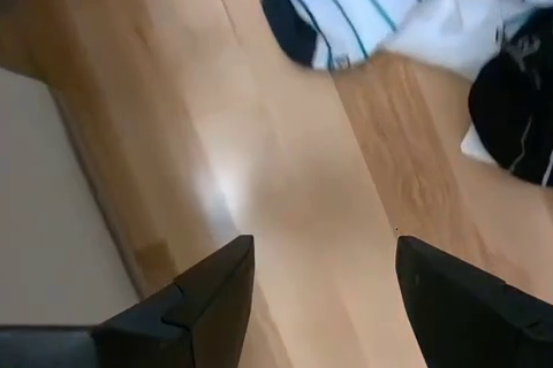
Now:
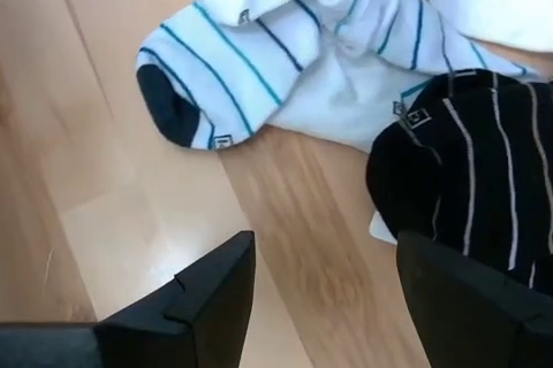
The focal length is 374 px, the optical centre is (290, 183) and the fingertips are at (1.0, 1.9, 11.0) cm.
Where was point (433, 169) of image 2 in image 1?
[532, 92]
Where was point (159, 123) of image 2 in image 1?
[282, 43]
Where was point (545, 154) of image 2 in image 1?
out of view
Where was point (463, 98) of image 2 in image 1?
out of view
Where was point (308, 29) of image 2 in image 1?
out of view
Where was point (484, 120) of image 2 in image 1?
out of view
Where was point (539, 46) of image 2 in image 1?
out of view
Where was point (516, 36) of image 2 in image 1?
out of view
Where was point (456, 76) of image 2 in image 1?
out of view
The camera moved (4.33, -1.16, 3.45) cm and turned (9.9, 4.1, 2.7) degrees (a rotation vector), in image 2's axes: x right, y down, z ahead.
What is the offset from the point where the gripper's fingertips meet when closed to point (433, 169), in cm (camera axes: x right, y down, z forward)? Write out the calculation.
In image 1: (532, 92)
Lens distortion: small
Without the rotation = (532, 92) rotated by (-9.9, -4.1, -2.7) degrees = (487, 151)
Disparity in x = 487 - 433 = 54 px
Pixels from centre = 487 - 290 = 197 px
Depth = (focal length * move right - pixels from centre * move ahead) / disparity = (374 * 4.33 - 197 * 3.45) / 54 = (1619.42 - 679.65) / 54 = 939.77 / 54 = 17.4 cm
Right of the camera = (x - centre x) * depth / focal length = (433 - 290) * 17.4 / 374 = 6.7 cm
Down from the camera = (y - centre y) * depth / focal length = (169 - 183) * 17.4 / 374 = -0.7 cm
Offset = (right, down, depth) - fingertips = (6.7, -0.7, 17.4) - (1.0, 1.9, 11.0) = (5.7, -2.6, 6.4) cm
Is that point where the fingertips would close? no
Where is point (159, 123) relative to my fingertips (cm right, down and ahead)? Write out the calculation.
In image 1: (282, 43)
Lens distortion: small
Without the rotation = (282, 43) rotated by (-9.9, -4.1, -2.7) degrees = (251, 114)
Disparity in x = 251 - 159 = 92 px
Pixels from centre = 251 - 290 = -39 px
Depth = (focal length * move right - pixels from centre * move ahead) / disparity = (374 * 4.33 - (-39) * 3.45) / 92 = (1619.42 - (-134.55)) / 92 = 1753.97 / 92 = 19.1 cm
Right of the camera = (x - centre x) * depth / focal length = (159 - 290) * 19.1 / 374 = -6.7 cm
Down from the camera = (y - centre y) * depth / focal length = (123 - 183) * 19.1 / 374 = -3.1 cm
Offset = (right, down, depth) - fingertips = (-6.7, -3.1, 19.1) - (1.0, 1.9, 11.0) = (-7.7, -5.0, 8.1) cm
Is that point where the fingertips would close? no
